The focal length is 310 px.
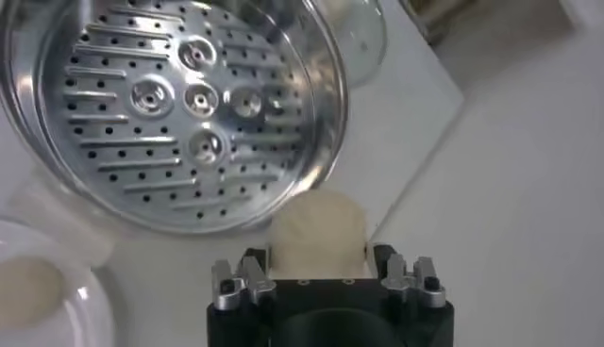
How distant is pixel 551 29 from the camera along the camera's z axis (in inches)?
29.92

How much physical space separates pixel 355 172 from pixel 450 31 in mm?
1129

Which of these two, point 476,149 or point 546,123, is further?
point 476,149

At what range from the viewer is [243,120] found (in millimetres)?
357

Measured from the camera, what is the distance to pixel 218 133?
343 mm

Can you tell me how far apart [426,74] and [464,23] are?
81.2 cm

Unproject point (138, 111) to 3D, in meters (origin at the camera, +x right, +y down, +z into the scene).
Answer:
(-0.167, -0.068, 0.310)

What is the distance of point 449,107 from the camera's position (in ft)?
2.422

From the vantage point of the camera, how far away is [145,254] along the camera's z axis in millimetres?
427

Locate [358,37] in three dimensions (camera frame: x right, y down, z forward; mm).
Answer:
(108, -286, 624)

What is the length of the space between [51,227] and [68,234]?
0.064ft

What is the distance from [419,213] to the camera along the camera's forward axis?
1.884 feet

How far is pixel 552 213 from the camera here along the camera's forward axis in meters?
0.407

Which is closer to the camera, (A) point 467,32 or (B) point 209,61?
(B) point 209,61

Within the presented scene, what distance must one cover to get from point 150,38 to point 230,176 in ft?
0.548

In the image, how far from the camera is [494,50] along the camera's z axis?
89.5cm

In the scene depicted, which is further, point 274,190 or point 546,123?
point 546,123

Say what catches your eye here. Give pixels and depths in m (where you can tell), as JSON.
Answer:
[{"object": "bun", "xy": [318, 228]}, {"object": "perforated tray", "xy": [164, 104], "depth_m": 0.322}]
